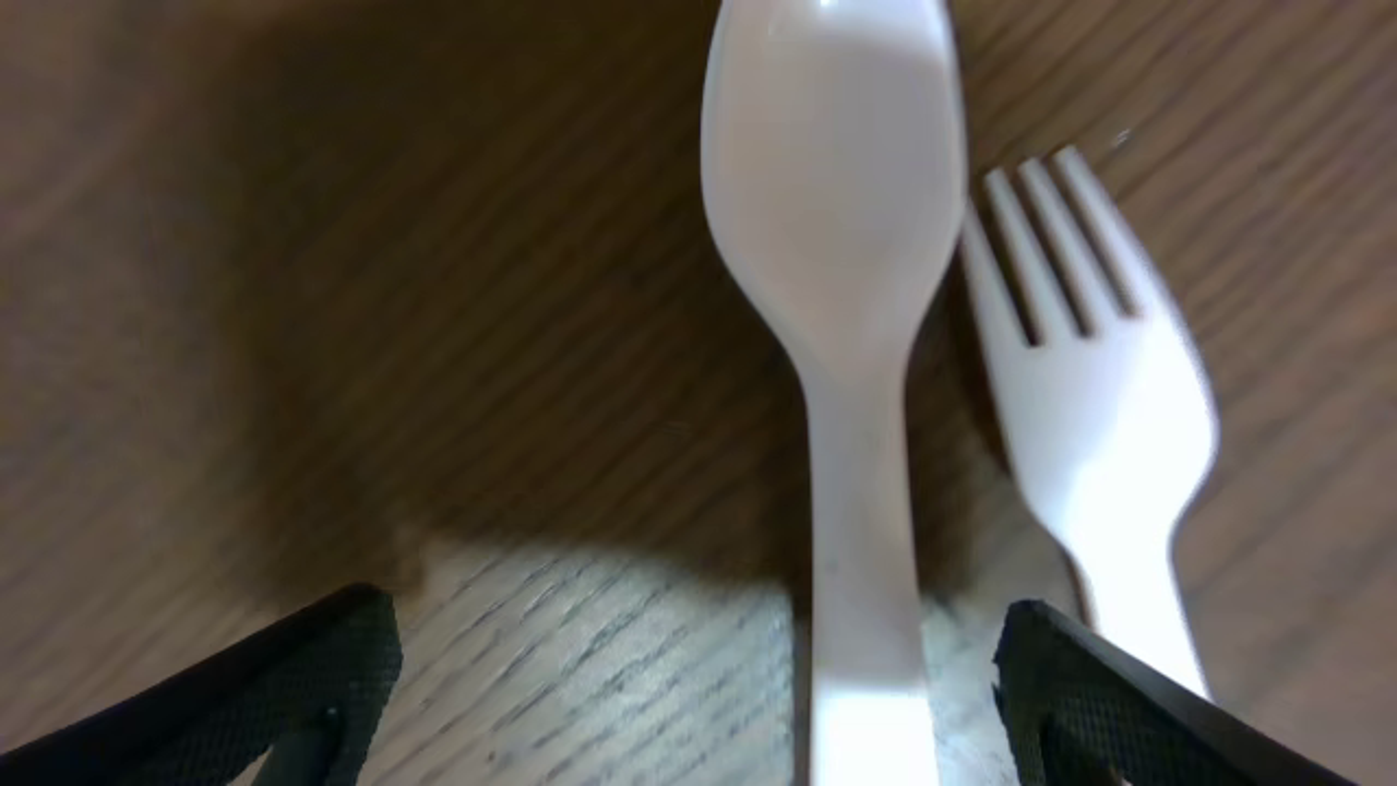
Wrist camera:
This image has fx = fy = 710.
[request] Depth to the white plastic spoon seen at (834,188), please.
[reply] 8.8 cm
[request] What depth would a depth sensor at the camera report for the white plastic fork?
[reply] 9.4 cm
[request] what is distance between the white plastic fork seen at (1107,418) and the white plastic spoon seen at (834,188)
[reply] 4.8 cm
